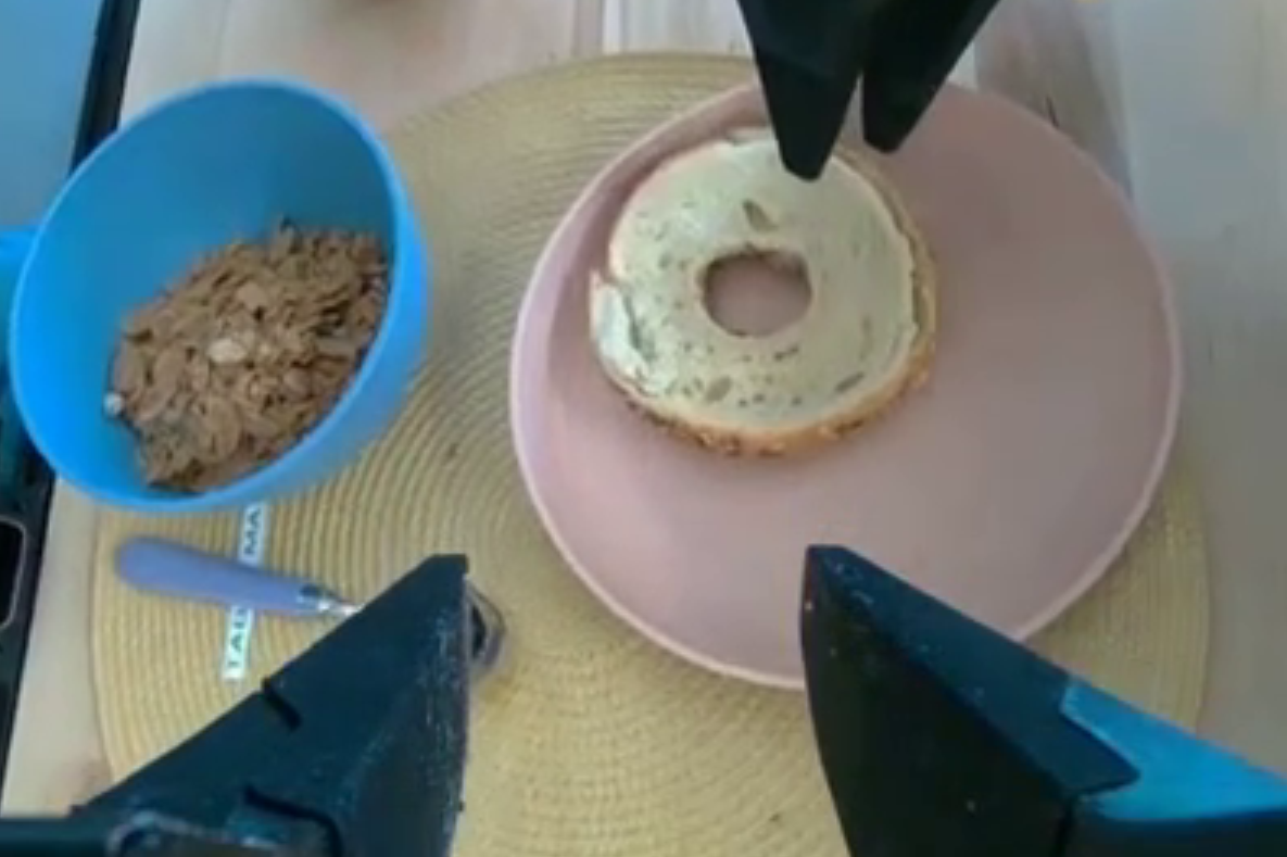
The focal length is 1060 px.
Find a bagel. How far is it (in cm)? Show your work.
Position in the image: (760, 395)
Edge pixels: (608, 370), (911, 218)
Size in pixels = √((911 − 608)² + (370 − 218)²) = 339 px
Real size ≈ 10.5 cm
Distance from the camera = focal length × real size ÷ size in pixels = 1060 × 10.5 ÷ 339 = 32.8 cm
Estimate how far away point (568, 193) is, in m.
0.394
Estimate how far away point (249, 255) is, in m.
0.407
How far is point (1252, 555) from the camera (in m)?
0.297
